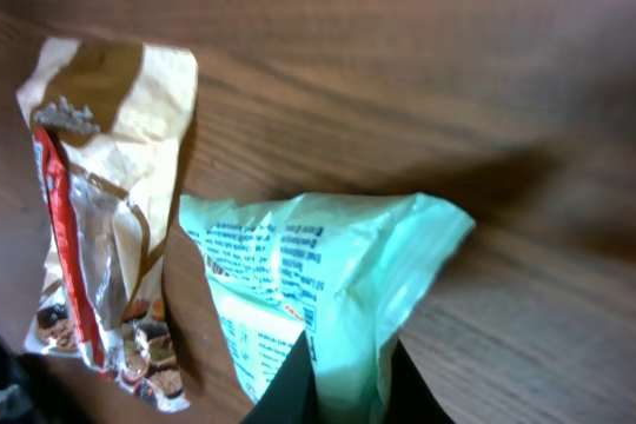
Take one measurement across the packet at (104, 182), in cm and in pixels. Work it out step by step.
Physical size ≈ 19.6 cm
Edges: (99, 371), (108, 42)
Size in the image = √((108 − 99)² + (371 − 42)²) = 329 px
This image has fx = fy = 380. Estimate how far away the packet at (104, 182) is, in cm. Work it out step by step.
Distance = focal length × physical size ÷ size in the image = 380 × 19.6 ÷ 329 = 22.6 cm
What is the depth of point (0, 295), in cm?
46.7
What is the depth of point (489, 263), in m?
0.124
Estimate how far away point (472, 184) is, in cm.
12.2
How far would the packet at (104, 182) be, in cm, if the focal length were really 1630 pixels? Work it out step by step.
Distance = focal length × physical size ÷ size in the image = 1630 × 19.6 ÷ 329 = 97.1 cm
